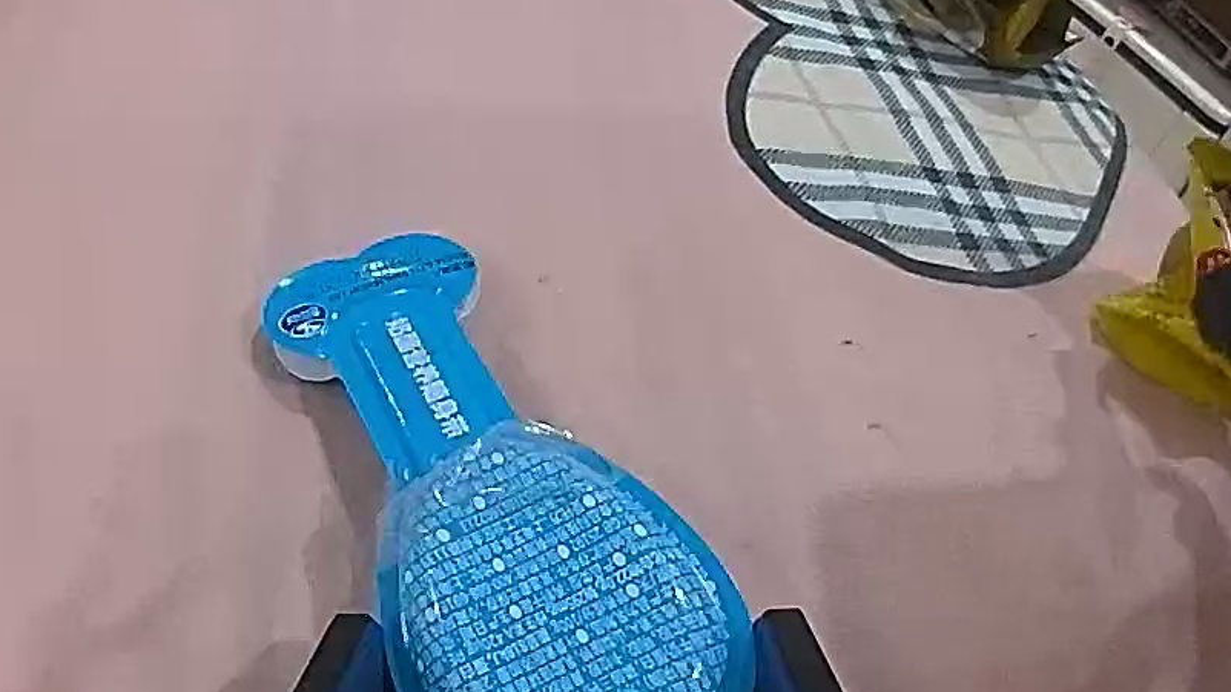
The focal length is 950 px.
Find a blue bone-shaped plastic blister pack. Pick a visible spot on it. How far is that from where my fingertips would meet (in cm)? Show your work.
Where the fingertips would meet: at (561, 640), depth ~ 13.1 cm
Blue bone-shaped plastic blister pack: at (567, 635), depth ~ 11.4 cm
Ahead = object depth - fingertip depth = 11.4 - 13.1 = -1.7 cm
Right of the fingertips ~ 0.1 cm
Down from the fingertips ~ -0.5 cm
Distance = sqrt(ahead**2 + right**2 + down**2) = sqrt((-1.7)**2 + 0.1**2 + (-0.5)**2) = 1.8 cm
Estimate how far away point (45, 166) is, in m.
0.154
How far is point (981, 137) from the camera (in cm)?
23.5
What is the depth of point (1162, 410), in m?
0.187
